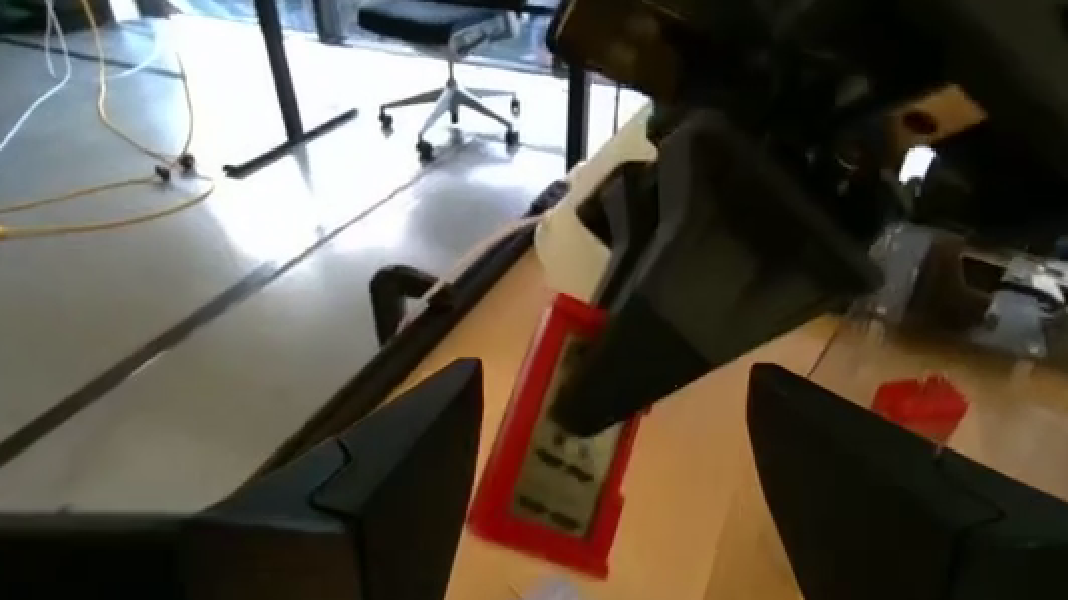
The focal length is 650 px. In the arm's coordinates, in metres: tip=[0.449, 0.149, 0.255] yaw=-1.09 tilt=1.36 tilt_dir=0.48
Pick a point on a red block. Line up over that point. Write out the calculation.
Red block: pixel (557, 440)
Going straight down, the gripper lands: below the picture
Gap right in the picture ≈ -0.008 m
Gap up in the picture ≈ 0.028 m
Picture right, in the arm's axes = (cos(yaw), sin(yaw)) = (cos(-1.09), sin(-1.09)) = (0.462, -0.887)
Picture up, in the arm's axes = (-sin(yaw), cos(yaw)) = (0.887, 0.462)
Move = gap right · picture right + gap up · picture up = -0.008 · (0.462, -0.887) + 0.028 · (0.887, 0.462) = (0.021, 0.020) m
Target = tip + move = (0.449, 0.149) + (0.021, 0.020) = (0.470, 0.169) m
Length of the move = √(0.021² + 0.020²) = 0.029 m
Lined up before moving (within 0.02 m)? 0.029 ≥ 0.02, so no
